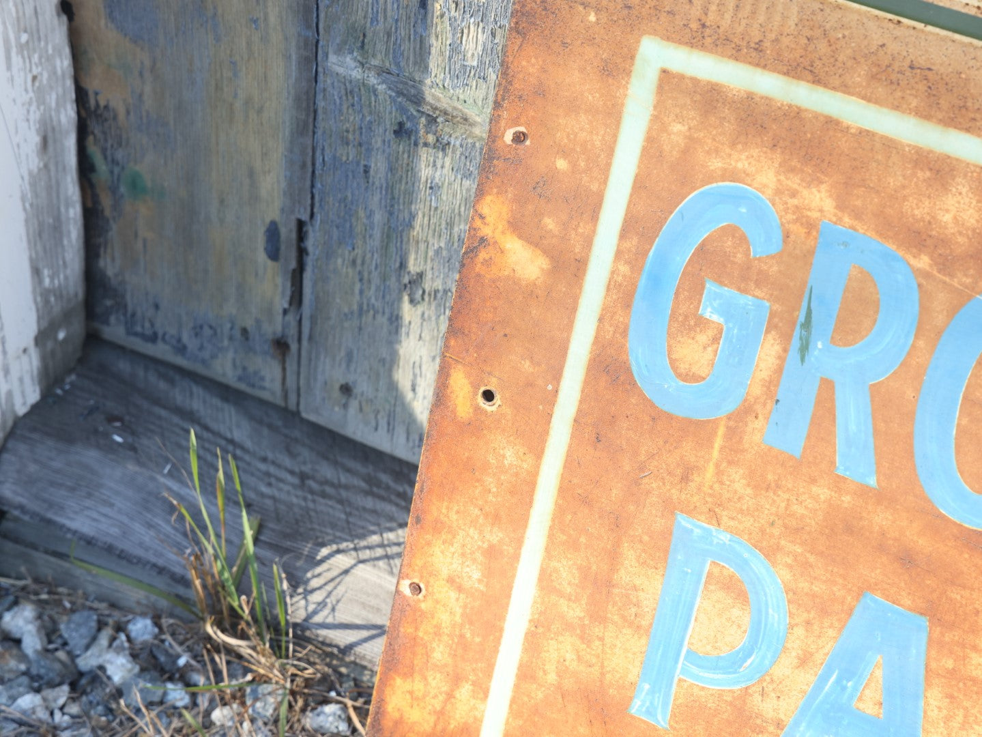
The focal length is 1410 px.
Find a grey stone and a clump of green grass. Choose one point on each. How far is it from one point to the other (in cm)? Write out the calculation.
Grey stone: at (109, 656), depth ≈ 112.4 cm
Clump of green grass: at (229, 569), depth ≈ 113.3 cm
Difference in the image plane ≈ 11.6 cm
Depth difference = 113.3 - 112.4 = 0.9 cm
Distance = sqrt(difference in the image plane^2 + depth difference^2) = sqrt(11.6^2 + 0.9^2) = 11.6 cm
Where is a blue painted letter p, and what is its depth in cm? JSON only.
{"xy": [682, 620], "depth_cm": 90.6}
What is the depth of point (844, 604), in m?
0.874
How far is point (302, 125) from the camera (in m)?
1.062
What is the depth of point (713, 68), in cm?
85.0
